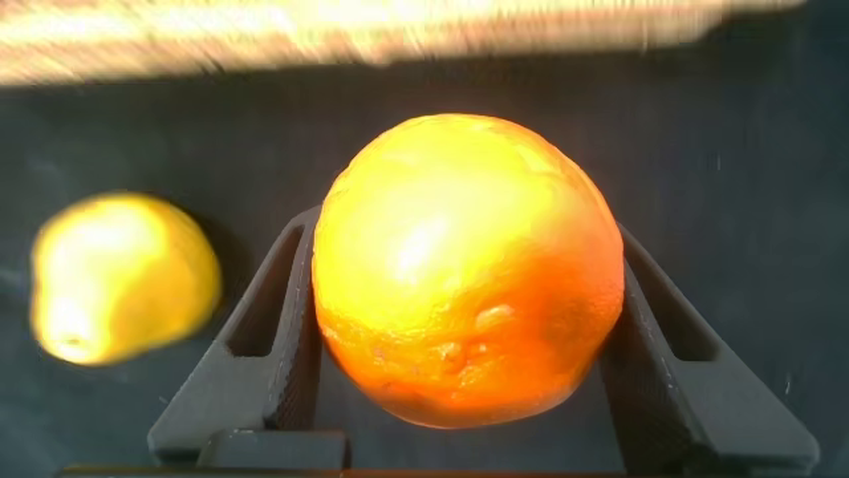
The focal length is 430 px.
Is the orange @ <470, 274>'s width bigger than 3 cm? yes
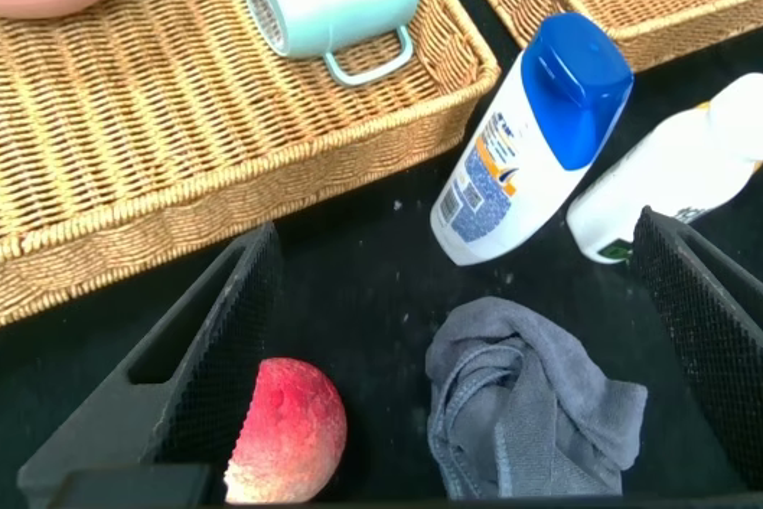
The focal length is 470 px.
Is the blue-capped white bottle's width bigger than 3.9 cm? yes
